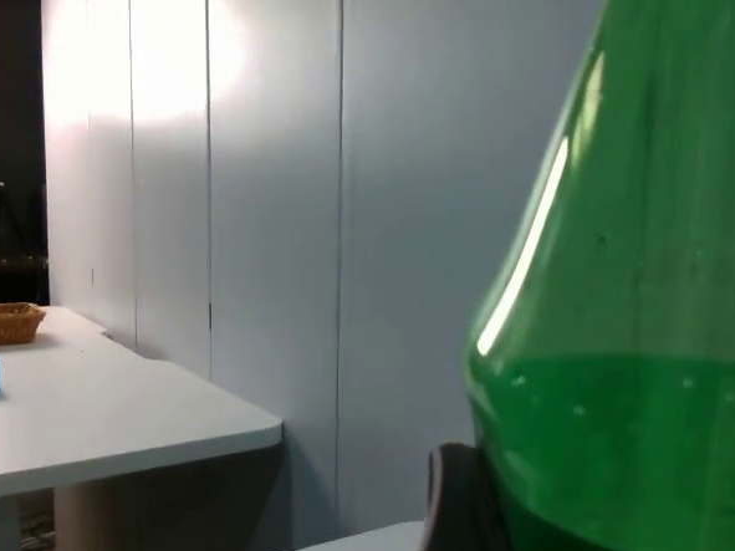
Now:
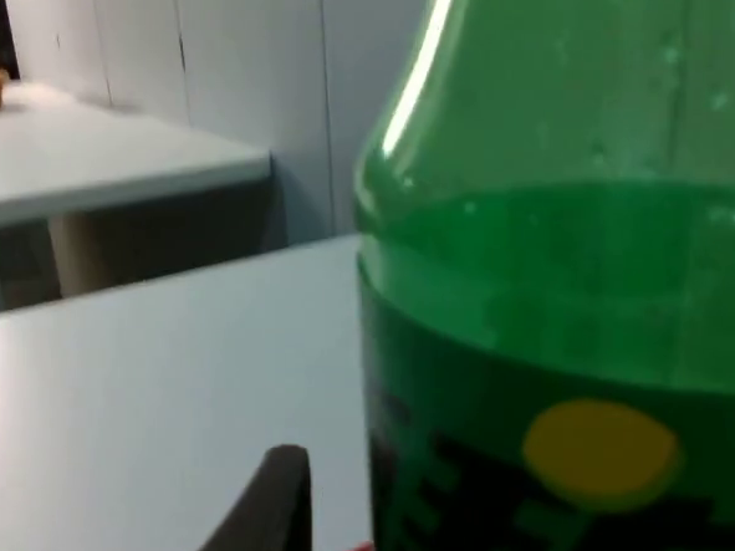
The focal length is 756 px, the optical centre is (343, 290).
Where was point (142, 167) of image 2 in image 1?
[166, 429]
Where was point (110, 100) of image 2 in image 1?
[135, 338]
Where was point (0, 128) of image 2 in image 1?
[33, 368]
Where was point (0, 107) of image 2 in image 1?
[33, 340]
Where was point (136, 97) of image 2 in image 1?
[161, 343]
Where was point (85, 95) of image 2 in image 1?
[112, 331]
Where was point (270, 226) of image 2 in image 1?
[276, 487]
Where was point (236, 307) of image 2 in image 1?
out of view
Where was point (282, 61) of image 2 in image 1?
[301, 347]
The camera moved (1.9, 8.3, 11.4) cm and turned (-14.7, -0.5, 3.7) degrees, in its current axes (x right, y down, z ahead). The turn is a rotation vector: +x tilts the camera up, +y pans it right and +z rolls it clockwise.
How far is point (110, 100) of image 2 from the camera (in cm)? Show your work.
Match in image 1: (135, 338)
Lens distortion: small
With the camera's turn undone = (135, 338) rotated by (14.7, 0.5, -3.7) degrees = (136, 156)
Parallax in y = 156 - 100 = 56 px
Pixels from centre = 156 - 290 = -134 px
Depth = (focal length · move down - pixels from centre · move ahead) / parallax = (756 · 8.3 - (-134) · 11.4) / 56 = (6274.8 - (-1527.6)) / 56 = 7802.4 / 56 = 139.3 cm
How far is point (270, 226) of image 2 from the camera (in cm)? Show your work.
Match in image 1: (276, 487)
Lens distortion: small
With the camera's turn undone = (276, 487) rotated by (14.7, 0.5, -3.7) degrees = (291, 292)
Parallax in y = 292 - 226 = 66 px
Pixels from centre = 292 - 290 = 2 px
Depth = (focal length · move down - pixels from centre · move ahead) / parallax = (756 · 8.3 - 2 · 11.4) / 66 = (6274.8 - 22.8) / 66 = 6252 / 66 = 94.7 cm
